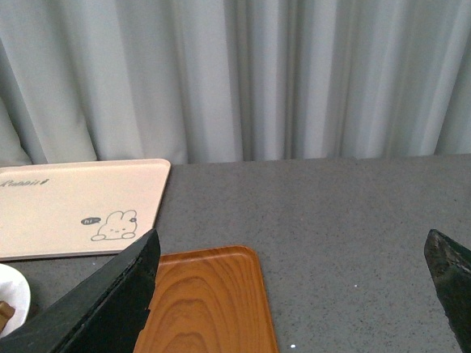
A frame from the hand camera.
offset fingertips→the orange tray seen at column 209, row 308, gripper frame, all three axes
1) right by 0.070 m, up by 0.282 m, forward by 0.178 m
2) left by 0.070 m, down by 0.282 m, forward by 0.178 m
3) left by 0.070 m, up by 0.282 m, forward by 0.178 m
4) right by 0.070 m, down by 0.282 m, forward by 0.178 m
2)
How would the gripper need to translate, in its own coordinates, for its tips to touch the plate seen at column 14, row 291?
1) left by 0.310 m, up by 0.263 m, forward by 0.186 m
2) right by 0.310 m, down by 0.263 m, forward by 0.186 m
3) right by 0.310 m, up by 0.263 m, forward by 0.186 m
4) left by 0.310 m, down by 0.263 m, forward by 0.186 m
4)
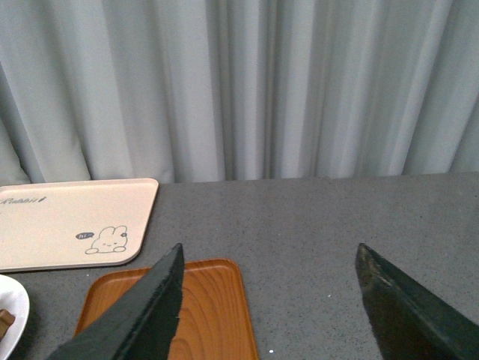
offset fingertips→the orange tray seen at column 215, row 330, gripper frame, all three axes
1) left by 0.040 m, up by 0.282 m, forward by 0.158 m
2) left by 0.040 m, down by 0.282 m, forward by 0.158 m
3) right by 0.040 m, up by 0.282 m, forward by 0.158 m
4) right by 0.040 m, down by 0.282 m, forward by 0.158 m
2)
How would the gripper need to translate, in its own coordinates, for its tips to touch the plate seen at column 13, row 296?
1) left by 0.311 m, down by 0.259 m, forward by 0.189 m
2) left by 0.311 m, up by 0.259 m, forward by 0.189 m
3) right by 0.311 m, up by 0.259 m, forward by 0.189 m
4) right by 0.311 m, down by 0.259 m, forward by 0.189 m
1)
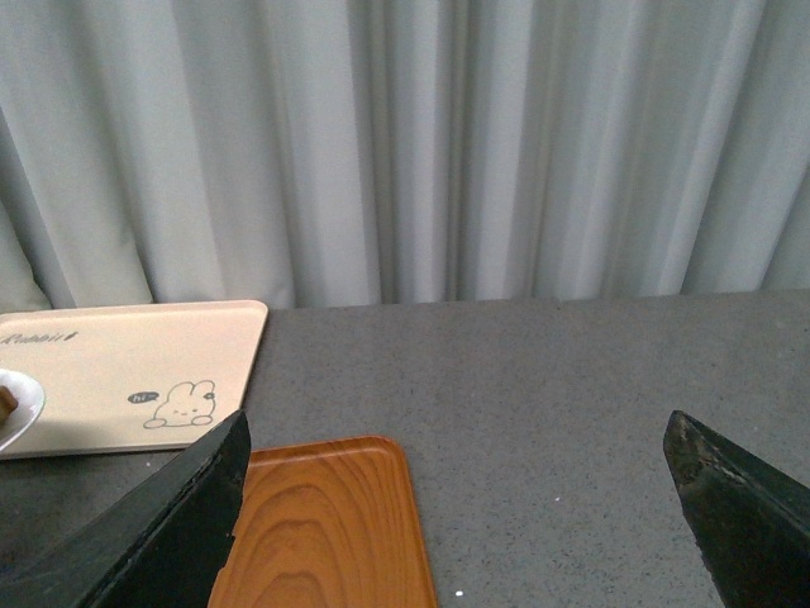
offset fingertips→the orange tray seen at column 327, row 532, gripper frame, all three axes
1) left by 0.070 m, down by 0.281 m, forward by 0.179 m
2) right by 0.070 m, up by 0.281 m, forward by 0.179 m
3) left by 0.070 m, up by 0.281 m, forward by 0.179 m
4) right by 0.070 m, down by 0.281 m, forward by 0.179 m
1)
